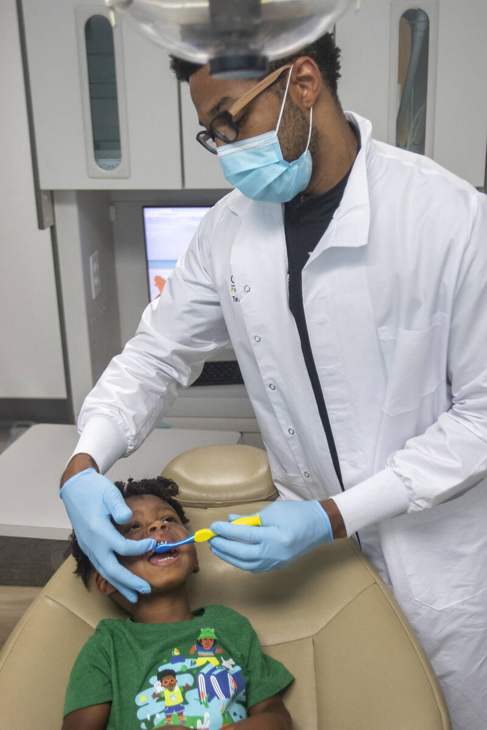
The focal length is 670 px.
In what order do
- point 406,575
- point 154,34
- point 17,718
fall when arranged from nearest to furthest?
1. point 154,34
2. point 17,718
3. point 406,575

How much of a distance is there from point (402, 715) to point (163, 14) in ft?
3.15

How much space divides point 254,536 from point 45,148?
1.30 metres

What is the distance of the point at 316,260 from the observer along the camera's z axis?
3.82 feet

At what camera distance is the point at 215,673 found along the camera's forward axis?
1100mm

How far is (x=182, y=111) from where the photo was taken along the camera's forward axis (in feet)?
5.90

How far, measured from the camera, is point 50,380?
6.97ft

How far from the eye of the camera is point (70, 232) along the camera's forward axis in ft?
6.80

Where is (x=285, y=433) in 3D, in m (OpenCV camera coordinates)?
(0.08, 0.13, 1.28)

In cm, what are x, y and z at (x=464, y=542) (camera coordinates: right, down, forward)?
(39, 31, 117)

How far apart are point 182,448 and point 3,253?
0.81 meters

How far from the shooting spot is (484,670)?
3.96 feet

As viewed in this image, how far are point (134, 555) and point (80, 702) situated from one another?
9.6 inches

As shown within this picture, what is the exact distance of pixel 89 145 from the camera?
1.83 meters

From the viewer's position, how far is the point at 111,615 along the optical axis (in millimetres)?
1238

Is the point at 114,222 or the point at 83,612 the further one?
the point at 114,222

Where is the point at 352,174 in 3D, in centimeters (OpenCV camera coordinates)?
(19, -33, 115)

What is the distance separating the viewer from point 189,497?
1.49m

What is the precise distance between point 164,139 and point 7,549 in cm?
166

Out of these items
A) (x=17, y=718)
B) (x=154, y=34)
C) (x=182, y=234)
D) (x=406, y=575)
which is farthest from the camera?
(x=182, y=234)

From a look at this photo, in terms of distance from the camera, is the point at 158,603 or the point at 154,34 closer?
the point at 154,34

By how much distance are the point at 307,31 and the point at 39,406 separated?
1.97 m

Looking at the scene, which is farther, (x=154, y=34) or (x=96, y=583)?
(x=96, y=583)
